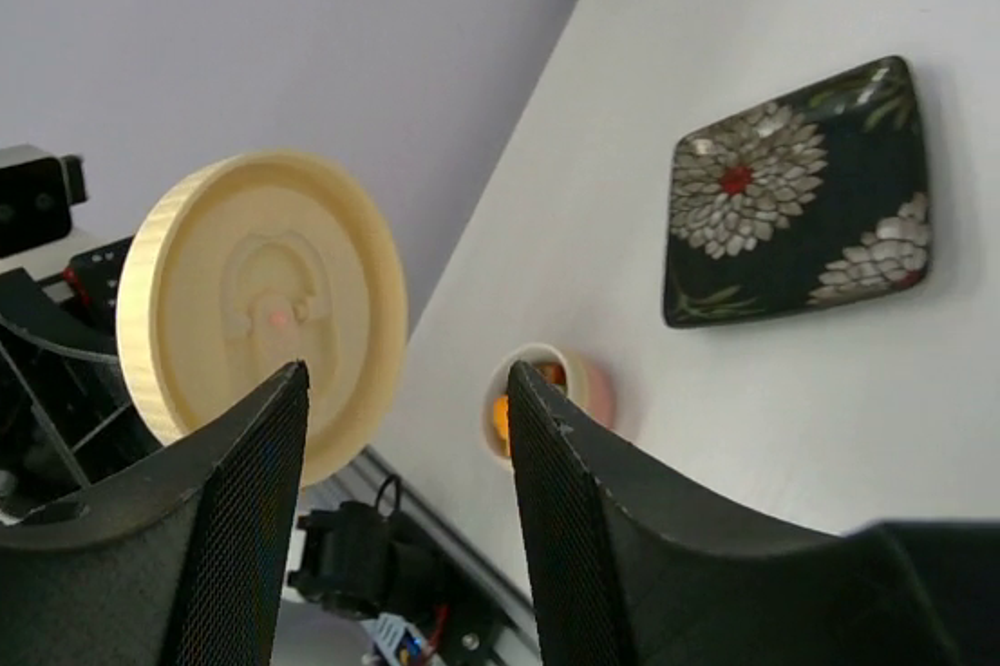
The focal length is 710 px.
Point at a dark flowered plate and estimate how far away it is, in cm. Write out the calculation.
Location: (801, 212)
Edge pixels: (670, 215), (926, 170)
Size in the image = √((926 - 670)² + (215 - 170)²) = 260 px
Physical size ≈ 18.9 cm
Distance = focal length × physical size / size in the image = 710 × 18.9 / 260 = 51.6 cm
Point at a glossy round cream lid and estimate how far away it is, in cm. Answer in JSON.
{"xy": [263, 266], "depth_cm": 24.4}
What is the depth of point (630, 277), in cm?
64.7
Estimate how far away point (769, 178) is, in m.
0.564
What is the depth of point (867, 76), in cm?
51.7
